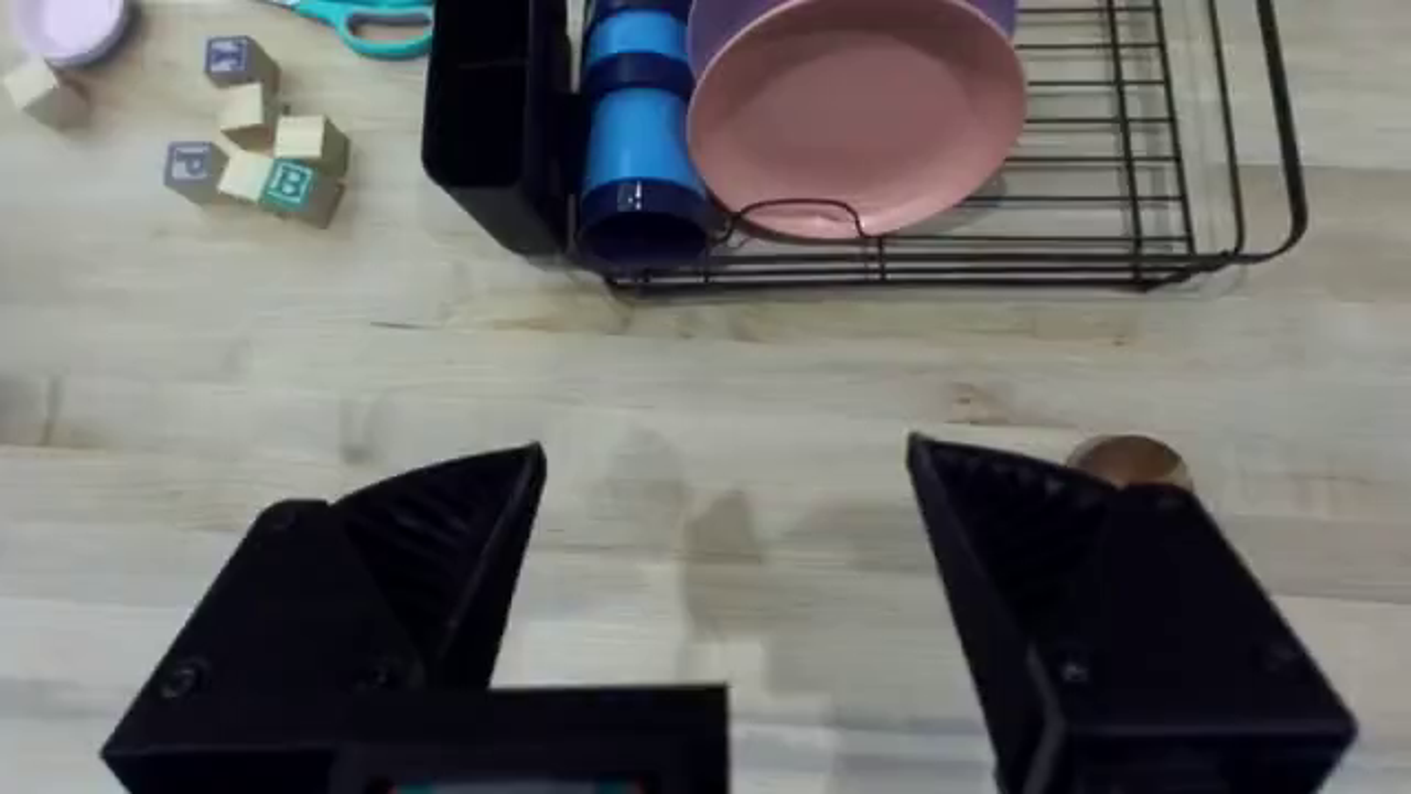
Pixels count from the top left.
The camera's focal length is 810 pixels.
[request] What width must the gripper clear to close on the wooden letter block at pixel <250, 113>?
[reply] ~3.4 centimetres
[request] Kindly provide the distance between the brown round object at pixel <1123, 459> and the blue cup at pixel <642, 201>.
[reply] ~31.0 centimetres
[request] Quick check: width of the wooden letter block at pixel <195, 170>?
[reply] ~3.4 centimetres
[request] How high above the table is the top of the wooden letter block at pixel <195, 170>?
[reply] ~3.2 centimetres
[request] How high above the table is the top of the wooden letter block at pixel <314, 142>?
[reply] ~3.1 centimetres
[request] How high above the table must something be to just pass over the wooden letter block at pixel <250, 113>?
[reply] ~3.1 centimetres
